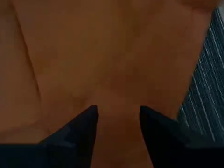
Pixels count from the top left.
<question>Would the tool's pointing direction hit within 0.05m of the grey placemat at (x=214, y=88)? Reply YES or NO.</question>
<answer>NO</answer>
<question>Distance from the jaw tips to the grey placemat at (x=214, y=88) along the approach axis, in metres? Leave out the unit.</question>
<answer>0.013</answer>
